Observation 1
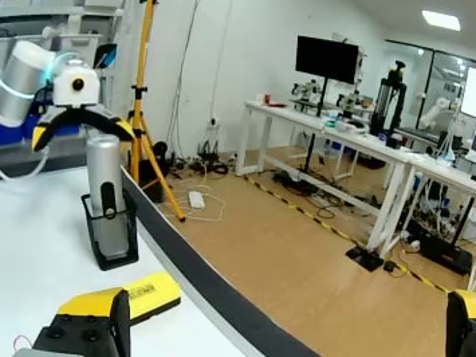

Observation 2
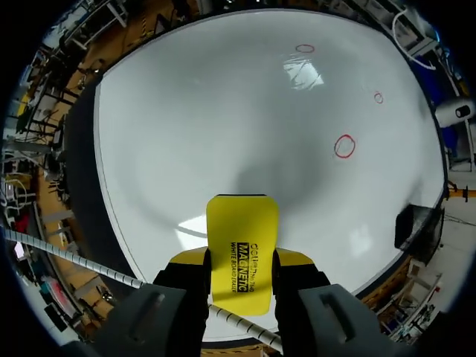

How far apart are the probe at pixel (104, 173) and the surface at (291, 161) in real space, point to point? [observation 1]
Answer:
3.20 metres.
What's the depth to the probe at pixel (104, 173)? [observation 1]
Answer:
0.37 metres.
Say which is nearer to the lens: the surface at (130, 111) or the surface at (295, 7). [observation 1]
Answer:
The surface at (130, 111).
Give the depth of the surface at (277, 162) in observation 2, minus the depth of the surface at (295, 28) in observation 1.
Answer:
-3.18 metres.
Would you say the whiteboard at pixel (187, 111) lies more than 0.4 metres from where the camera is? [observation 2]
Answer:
No.
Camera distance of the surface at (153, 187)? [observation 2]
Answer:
0.18 metres.
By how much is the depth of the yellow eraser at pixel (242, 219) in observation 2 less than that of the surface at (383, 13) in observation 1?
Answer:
3.87 metres.
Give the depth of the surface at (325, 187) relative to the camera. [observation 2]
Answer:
0.17 metres.
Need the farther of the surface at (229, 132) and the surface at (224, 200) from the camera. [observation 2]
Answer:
The surface at (229, 132).
